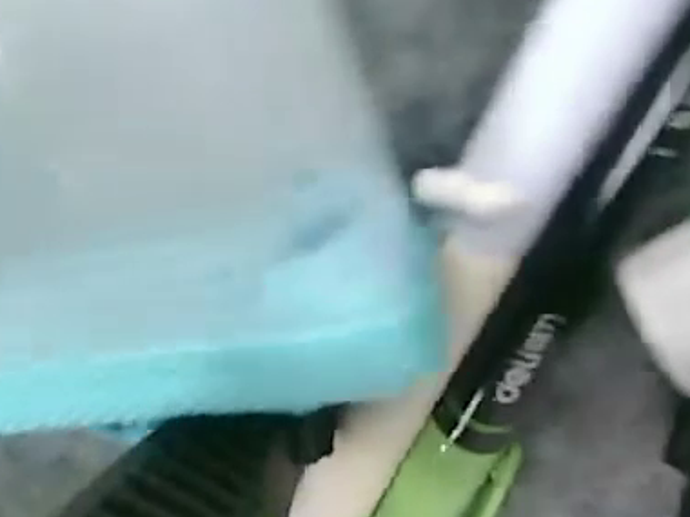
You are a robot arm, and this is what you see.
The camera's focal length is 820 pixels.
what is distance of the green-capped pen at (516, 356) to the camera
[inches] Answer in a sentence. Relative to the camera, the green-capped pen at (516, 356) sits at a depth of 4.4 in.
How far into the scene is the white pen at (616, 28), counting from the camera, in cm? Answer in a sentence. Seen from the camera, the white pen at (616, 28) lies at a depth of 8.5 cm.
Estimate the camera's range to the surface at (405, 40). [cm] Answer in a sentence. From the lens, the surface at (405, 40) is about 9.0 cm away.
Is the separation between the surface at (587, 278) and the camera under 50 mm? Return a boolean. False
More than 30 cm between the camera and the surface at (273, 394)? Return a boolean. False
